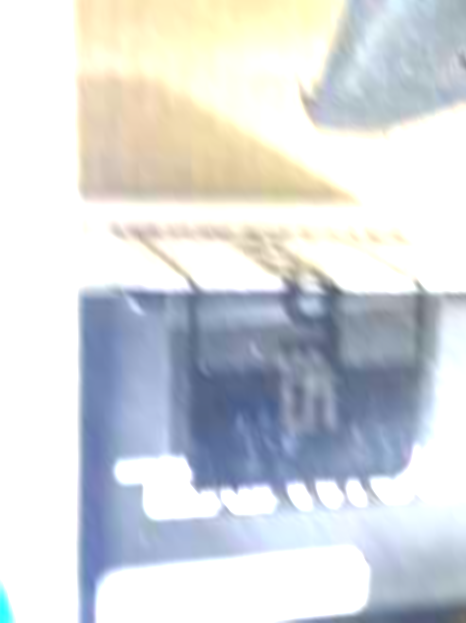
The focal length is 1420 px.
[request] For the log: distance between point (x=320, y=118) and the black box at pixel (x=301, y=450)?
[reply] 4.3 cm
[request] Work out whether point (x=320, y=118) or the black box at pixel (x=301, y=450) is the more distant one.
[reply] the black box at pixel (x=301, y=450)
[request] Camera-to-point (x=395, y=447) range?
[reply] 17.4 cm
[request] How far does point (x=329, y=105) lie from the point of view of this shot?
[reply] 14.5 cm
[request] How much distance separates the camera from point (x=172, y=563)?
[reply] 16.9 cm
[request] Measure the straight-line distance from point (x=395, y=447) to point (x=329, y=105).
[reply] 4.8 cm
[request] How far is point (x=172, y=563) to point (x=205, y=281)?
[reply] 3.4 cm
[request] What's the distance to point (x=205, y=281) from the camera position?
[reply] 16.2 cm
